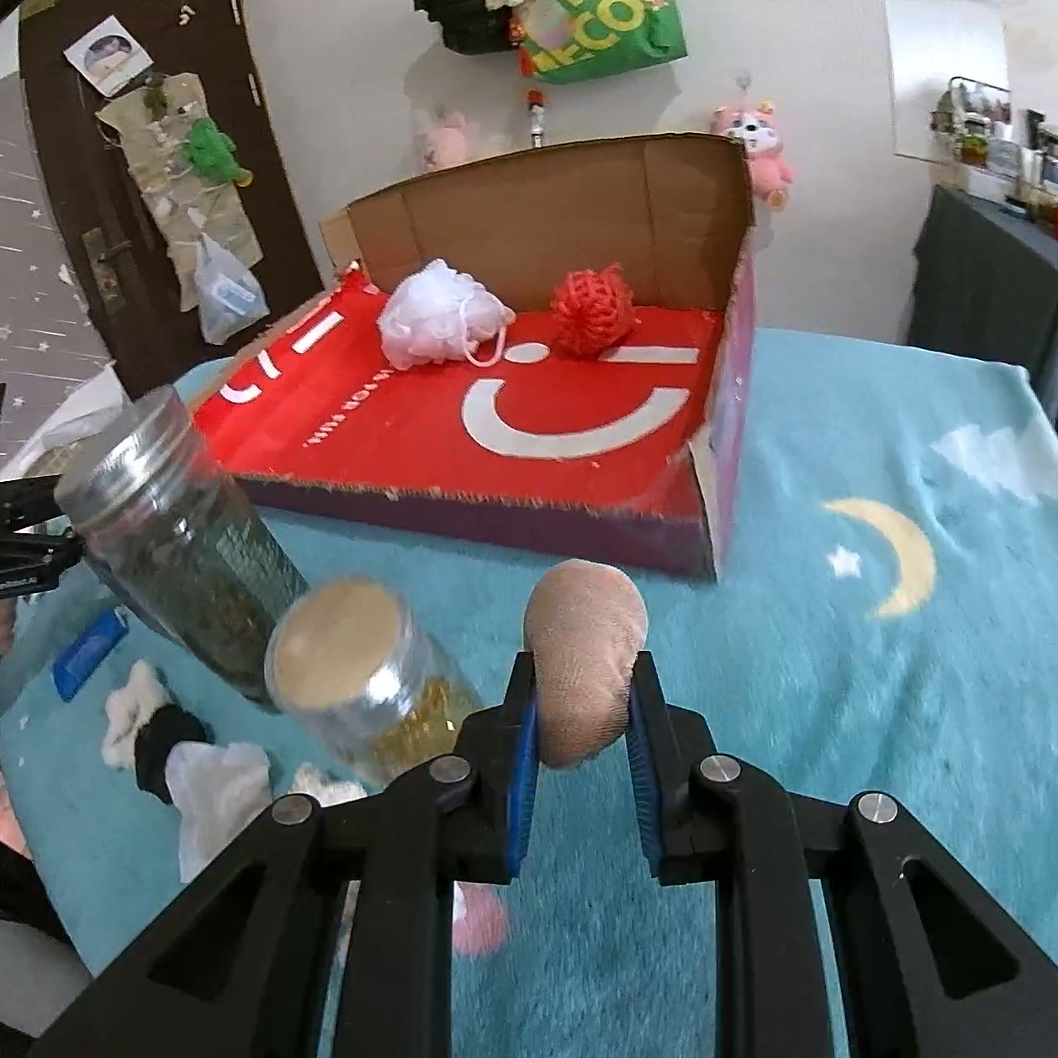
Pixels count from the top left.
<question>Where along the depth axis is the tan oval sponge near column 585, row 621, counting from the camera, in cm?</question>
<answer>11.4cm</answer>
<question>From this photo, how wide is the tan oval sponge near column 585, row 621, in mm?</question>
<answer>22mm</answer>
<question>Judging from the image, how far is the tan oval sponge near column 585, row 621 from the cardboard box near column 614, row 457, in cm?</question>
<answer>15.3cm</answer>
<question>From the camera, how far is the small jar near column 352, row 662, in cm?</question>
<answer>10.2cm</answer>
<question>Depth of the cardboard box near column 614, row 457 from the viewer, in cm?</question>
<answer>25.4cm</answer>
